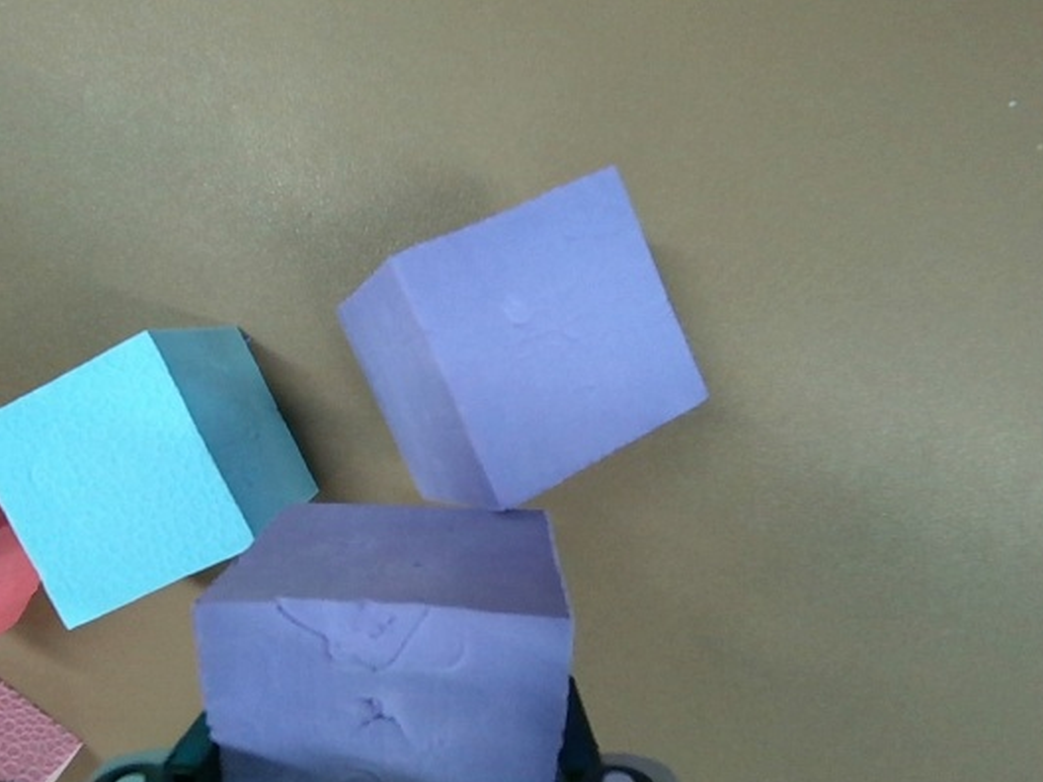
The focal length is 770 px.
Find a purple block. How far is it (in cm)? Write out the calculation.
Position in the image: (522, 346)
Edge pixels: (470, 227), (575, 470)
Size in the image = √((575 - 470)² + (470 - 227)²) = 265 px
Actual size ≈ 5.8 cm
Distance = focal length · actual size / size in the image = 770 · 5.8 / 265 = 16.9 cm
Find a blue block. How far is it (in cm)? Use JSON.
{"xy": [139, 469], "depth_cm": 19.2}
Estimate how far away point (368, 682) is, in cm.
12.5
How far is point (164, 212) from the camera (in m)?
0.240
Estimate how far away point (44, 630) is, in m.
0.268
